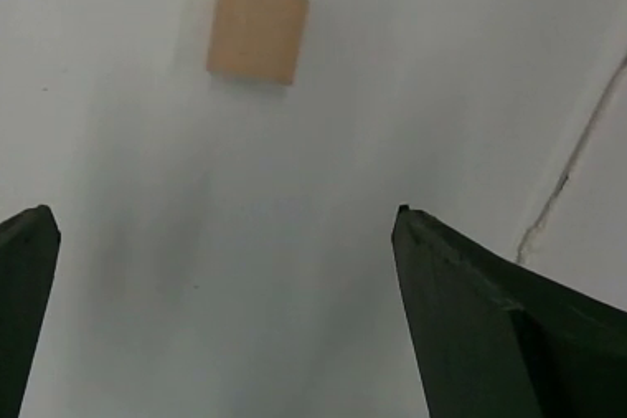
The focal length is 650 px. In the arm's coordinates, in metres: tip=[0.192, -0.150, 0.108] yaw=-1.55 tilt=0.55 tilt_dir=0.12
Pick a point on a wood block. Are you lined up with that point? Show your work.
Wood block: pixel (258, 19)
Spot straight below the gripper: (250, 104)
Error right in the image ≈ 0.005 m
Error up in the image ≈ 0.037 m
Image right, in the arm's axes = (cos(yaw), sin(yaw)) = (cos(-1.55), sin(-1.55)) = (0.021, -1.000)
Image up, in the arm's axes = (-sin(yaw), cos(yaw)) = (1.000, 0.021)
Move = error right × image right + error up × image up = 0.005 × (0.021, -1.000) + 0.037 × (1.000, 0.021) = (0.037, -0.004) m
Target = tip + move = (0.192, -0.150) + (0.037, -0.004) = (0.229, -0.154) m
Distance to move = √(0.037² + (-0.004)²) = 0.037 m
Lined up (within 0.02 m)? 0.037 ≥ 0.02, so no
